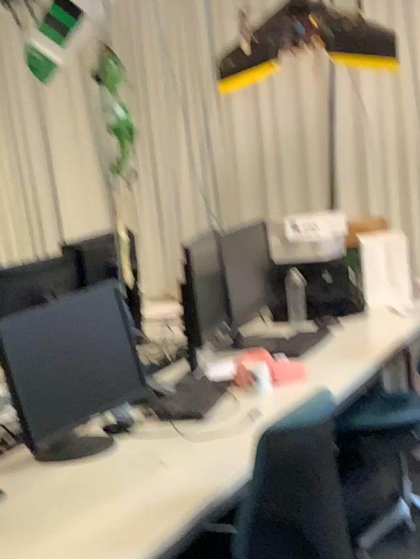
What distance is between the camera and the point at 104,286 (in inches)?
132

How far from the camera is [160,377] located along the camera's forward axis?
3.64m

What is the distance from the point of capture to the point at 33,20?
3088 millimetres

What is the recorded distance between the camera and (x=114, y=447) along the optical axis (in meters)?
3.06

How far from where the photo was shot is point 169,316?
3851mm

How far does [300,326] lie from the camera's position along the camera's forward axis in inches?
176

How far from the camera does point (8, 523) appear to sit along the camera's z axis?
98.6 inches

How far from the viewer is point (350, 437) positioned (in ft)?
10.8

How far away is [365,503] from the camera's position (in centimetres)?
355
